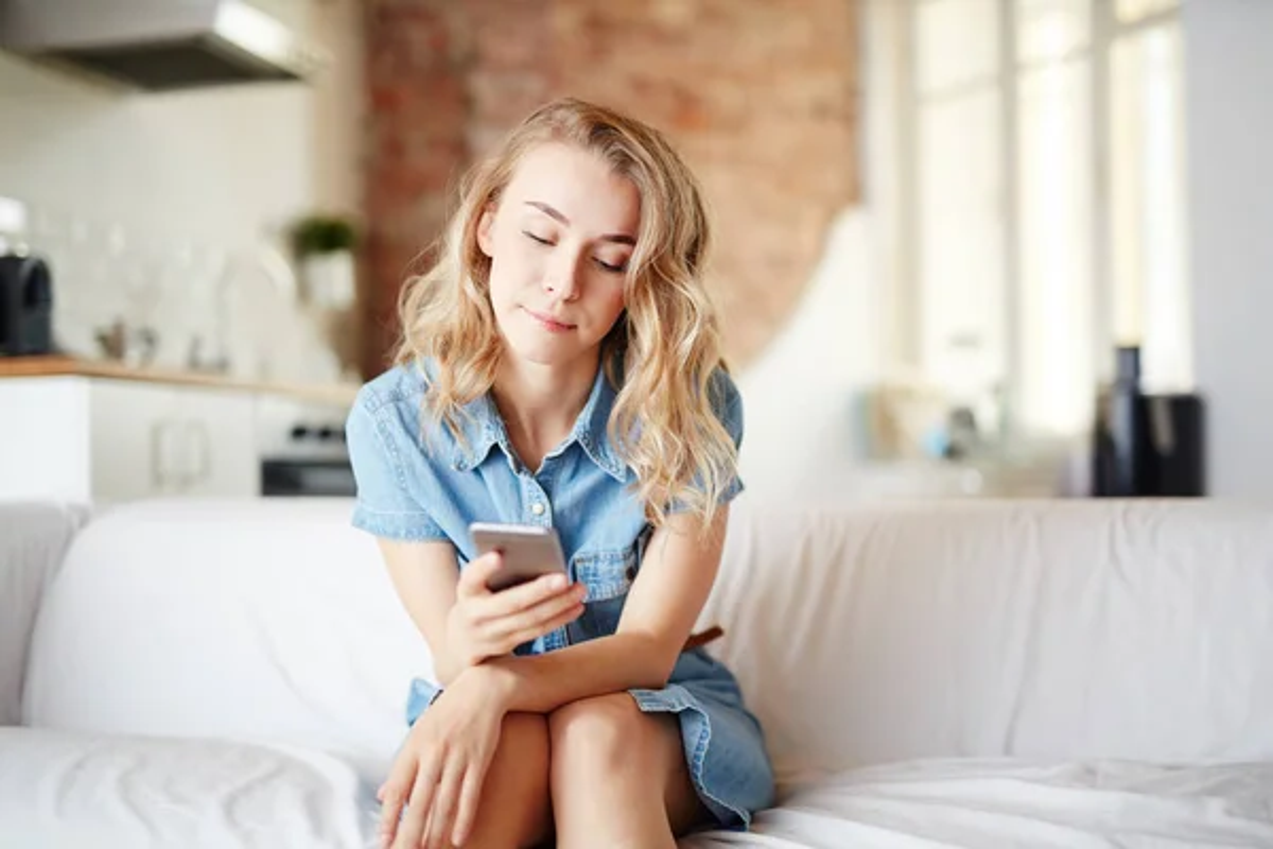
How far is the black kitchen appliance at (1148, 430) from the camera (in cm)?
271.7
